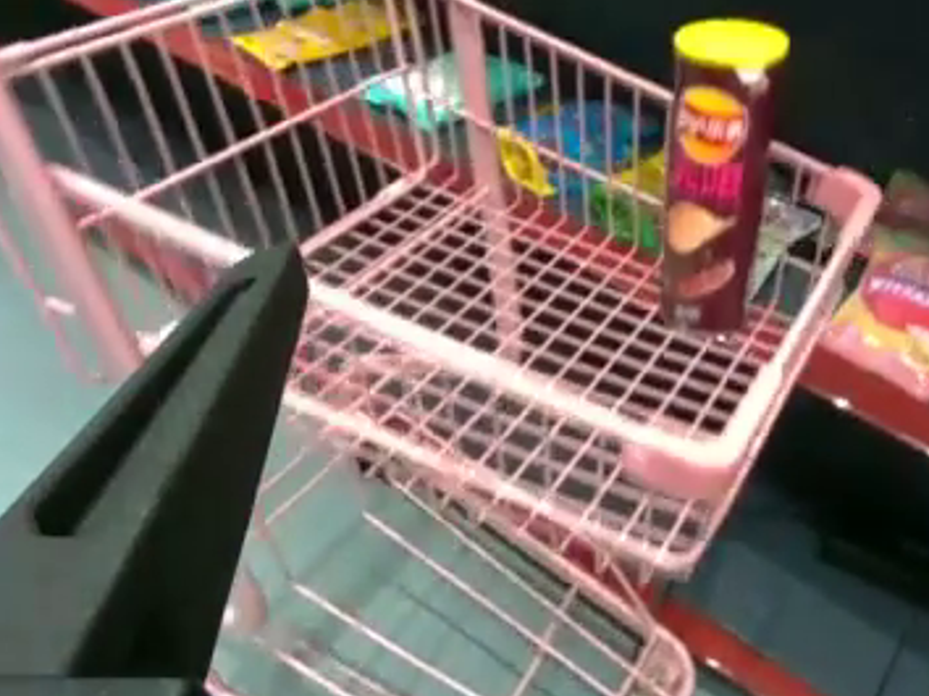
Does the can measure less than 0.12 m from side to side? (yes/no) yes
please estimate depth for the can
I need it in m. 0.543
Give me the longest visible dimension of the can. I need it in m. 0.207
